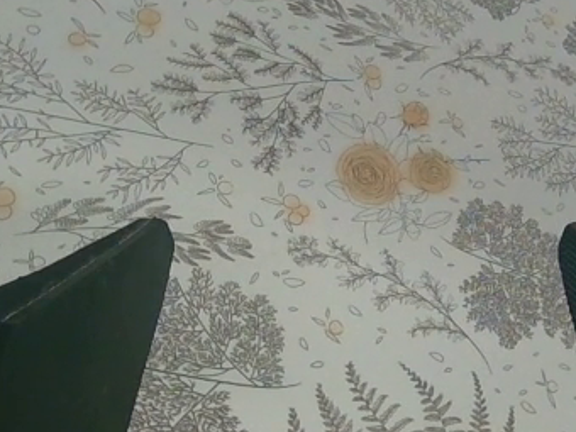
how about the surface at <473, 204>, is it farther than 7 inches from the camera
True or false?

True

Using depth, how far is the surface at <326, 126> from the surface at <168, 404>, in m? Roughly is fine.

0.17 meters

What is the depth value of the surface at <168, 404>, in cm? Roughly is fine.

32 centimeters

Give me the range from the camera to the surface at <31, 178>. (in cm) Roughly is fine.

34 centimeters

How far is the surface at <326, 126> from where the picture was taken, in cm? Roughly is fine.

39 centimeters

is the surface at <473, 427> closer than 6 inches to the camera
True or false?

False

